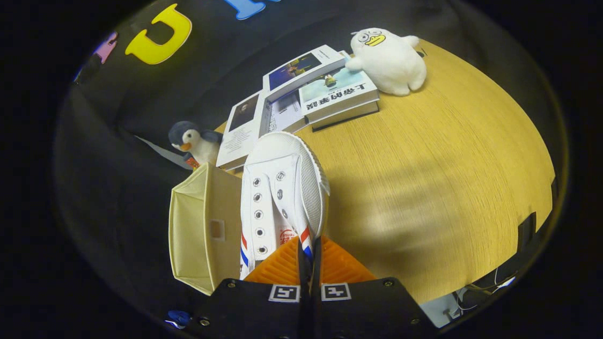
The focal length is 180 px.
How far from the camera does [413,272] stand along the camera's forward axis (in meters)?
0.19

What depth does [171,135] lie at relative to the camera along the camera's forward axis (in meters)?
0.42

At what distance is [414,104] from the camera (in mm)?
297

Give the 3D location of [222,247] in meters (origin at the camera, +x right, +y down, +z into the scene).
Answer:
(-0.124, 0.138, 0.231)

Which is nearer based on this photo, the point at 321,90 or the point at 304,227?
the point at 304,227

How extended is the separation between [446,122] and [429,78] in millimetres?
165

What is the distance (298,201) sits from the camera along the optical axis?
132 millimetres

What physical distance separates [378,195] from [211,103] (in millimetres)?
819

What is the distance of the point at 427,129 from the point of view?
0.27 metres

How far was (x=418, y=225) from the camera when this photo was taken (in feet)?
0.73

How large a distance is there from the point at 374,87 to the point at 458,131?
19.6 cm

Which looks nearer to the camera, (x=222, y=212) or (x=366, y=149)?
(x=222, y=212)

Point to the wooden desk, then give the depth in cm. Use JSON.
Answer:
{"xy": [444, 174], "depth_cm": 22.7}

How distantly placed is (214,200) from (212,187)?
0.083ft

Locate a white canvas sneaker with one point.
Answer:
(280, 195)

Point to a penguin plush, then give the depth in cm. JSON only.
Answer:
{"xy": [195, 142], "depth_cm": 46.6}

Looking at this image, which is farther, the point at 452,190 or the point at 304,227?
the point at 452,190

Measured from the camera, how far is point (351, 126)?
36.2cm

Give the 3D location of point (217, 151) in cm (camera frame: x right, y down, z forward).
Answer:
(-27.9, -6.8, 53.6)

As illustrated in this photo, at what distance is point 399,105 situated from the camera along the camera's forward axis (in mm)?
315
